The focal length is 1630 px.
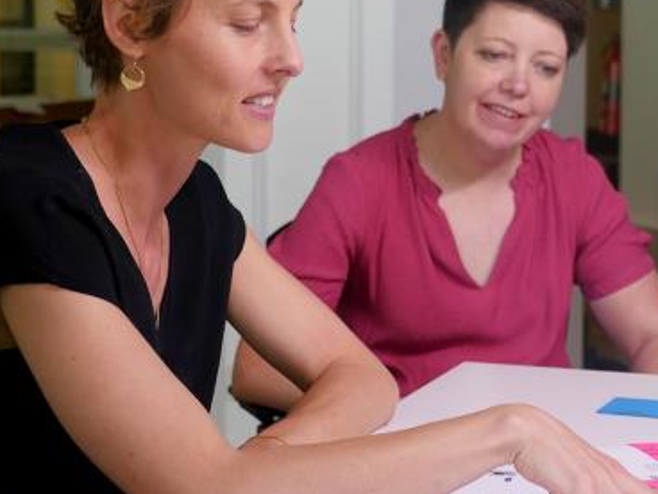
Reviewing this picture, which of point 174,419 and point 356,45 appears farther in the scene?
point 356,45

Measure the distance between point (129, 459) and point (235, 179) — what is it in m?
2.54

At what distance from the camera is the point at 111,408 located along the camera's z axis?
1738mm

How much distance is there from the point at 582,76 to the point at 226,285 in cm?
291

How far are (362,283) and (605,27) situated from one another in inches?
386

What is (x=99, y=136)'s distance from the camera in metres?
2.09

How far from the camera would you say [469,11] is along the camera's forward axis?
10.0ft

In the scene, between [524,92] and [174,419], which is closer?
[174,419]

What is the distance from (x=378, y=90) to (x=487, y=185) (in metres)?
1.16

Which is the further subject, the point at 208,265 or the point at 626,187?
the point at 626,187

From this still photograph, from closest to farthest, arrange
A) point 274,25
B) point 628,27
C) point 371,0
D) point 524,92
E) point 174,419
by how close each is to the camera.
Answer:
1. point 174,419
2. point 274,25
3. point 524,92
4. point 371,0
5. point 628,27

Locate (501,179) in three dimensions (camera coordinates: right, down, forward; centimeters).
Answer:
(32, -13, 305)

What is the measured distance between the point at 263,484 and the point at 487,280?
1376mm

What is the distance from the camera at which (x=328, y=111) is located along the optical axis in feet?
13.7

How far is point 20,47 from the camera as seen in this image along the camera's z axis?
10721mm

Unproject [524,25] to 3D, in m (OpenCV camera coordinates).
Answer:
(0.36, -0.41, 2.99)

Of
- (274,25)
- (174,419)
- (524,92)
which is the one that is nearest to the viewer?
(174,419)

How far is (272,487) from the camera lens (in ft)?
5.40

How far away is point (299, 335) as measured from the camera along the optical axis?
235 centimetres

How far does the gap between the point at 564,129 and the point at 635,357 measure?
192 cm

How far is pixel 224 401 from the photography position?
4.31 m

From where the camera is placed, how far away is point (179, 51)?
2013mm

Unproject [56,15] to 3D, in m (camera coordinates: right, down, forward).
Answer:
(-0.37, -0.31, 2.21)
